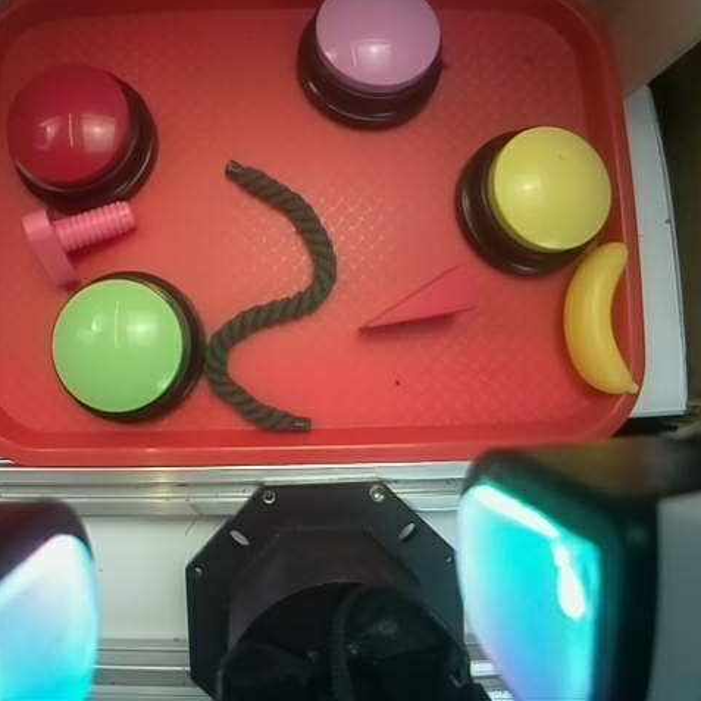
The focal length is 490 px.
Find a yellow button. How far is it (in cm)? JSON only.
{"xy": [548, 182], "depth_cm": 25.5}
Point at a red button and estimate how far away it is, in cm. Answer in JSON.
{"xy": [69, 116], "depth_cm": 26.2}
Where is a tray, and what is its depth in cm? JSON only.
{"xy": [481, 378], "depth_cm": 29.0}
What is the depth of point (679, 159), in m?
0.297
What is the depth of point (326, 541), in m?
0.245
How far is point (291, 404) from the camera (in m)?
0.287
